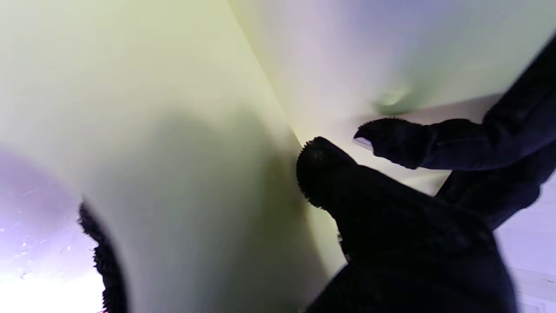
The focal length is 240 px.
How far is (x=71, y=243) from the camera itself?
121 millimetres

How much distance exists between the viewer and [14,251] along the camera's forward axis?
103 mm

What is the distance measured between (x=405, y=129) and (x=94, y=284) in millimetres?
181

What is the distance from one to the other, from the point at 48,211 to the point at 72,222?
1.2cm

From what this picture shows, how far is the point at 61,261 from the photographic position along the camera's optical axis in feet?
0.390

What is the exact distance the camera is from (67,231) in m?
0.119

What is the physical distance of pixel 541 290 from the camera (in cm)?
43.1

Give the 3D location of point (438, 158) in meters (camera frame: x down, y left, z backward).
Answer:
(0.000, -0.069, -0.097)

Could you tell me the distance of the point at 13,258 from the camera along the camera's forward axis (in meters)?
0.103

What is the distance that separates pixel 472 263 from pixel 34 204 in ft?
0.531

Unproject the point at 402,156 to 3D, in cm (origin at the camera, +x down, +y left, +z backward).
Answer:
(-0.1, -5.5, -10.0)

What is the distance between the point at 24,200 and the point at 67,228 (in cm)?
2.3

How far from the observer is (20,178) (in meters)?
0.100

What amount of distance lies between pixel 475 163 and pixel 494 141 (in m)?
0.010

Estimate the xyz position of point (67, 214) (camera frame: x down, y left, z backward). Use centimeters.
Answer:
(2.8, 10.3, -11.8)

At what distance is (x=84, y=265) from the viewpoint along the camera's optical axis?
5.02 inches

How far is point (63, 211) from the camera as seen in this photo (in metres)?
0.116

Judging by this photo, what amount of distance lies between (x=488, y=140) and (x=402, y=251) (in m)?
0.072
